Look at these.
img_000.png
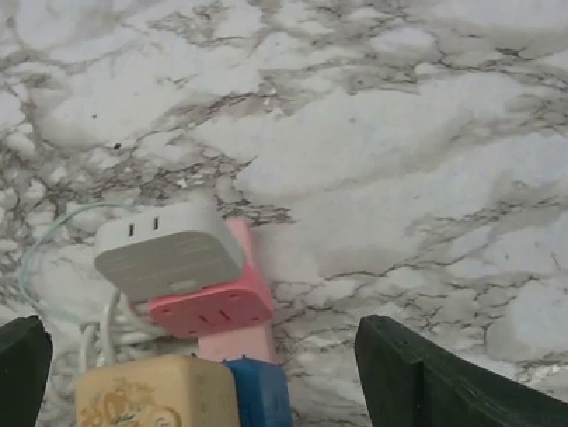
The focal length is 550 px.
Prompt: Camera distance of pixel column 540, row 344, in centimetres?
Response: 32.6

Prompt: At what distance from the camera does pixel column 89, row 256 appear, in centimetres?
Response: 40.8

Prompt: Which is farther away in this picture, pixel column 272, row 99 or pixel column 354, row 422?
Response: pixel column 272, row 99

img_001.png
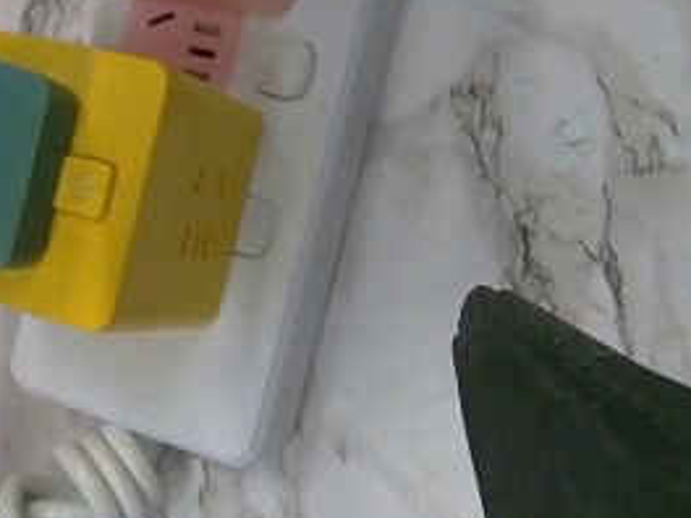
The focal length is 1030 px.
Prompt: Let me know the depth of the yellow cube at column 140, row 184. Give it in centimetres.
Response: 20.8

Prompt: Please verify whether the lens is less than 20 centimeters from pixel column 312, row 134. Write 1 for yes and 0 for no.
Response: 0

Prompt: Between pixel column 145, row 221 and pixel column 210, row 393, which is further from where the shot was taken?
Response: pixel column 210, row 393

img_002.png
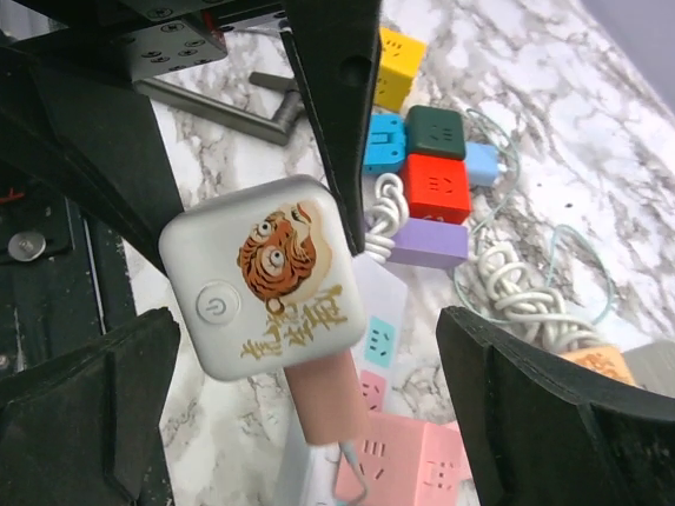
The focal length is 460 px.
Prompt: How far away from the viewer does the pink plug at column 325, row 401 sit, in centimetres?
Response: 16.9

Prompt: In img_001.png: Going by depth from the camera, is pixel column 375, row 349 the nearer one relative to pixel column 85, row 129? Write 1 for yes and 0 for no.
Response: 0

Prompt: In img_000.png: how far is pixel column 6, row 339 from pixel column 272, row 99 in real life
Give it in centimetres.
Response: 32.5

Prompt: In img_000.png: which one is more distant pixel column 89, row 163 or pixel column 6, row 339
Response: pixel column 89, row 163

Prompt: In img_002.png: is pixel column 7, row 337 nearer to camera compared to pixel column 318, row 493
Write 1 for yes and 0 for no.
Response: 0

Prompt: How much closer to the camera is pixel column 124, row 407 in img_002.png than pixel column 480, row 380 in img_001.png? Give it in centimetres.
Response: 3.5

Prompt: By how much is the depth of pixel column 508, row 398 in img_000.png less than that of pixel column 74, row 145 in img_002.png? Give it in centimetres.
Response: 3.1

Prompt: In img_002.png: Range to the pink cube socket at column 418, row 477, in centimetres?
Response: 27.2

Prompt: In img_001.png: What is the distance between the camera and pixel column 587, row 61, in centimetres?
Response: 27.5

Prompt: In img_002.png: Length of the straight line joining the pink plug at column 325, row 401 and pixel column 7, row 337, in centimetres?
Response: 33.1

